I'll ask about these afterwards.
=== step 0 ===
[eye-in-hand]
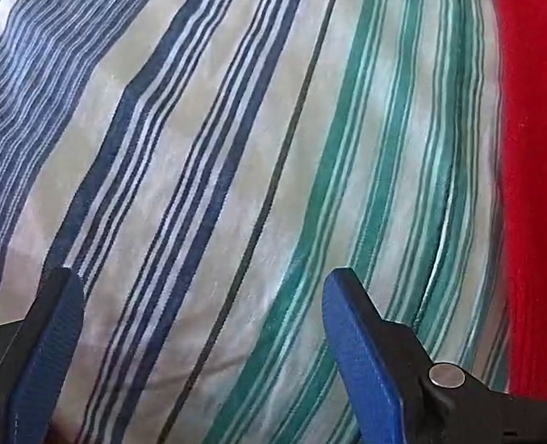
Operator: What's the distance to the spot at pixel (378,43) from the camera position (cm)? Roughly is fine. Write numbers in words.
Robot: Nineteen centimetres.
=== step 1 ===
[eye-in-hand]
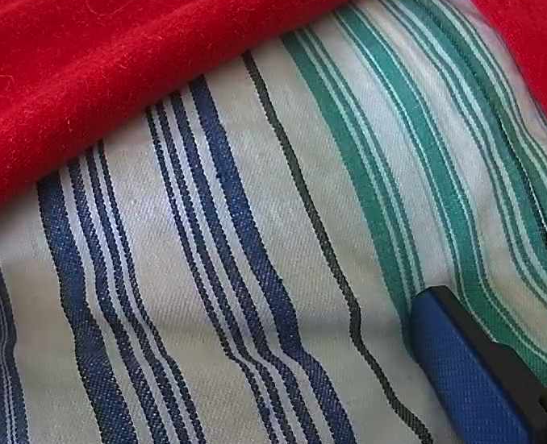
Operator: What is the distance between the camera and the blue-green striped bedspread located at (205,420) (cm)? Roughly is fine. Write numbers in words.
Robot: Eight centimetres.
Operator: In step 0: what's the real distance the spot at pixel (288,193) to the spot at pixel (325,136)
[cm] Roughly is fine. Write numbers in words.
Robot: Three centimetres.
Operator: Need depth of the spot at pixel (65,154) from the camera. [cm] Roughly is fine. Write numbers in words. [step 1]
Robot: Ten centimetres.
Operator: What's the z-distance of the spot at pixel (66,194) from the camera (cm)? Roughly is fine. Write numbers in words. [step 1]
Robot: Ten centimetres.
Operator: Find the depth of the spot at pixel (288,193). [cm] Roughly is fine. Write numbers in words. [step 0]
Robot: Sixteen centimetres.
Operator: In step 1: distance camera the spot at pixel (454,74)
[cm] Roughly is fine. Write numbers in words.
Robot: Twelve centimetres.
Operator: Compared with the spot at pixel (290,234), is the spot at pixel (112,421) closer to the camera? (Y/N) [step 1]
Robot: Y.
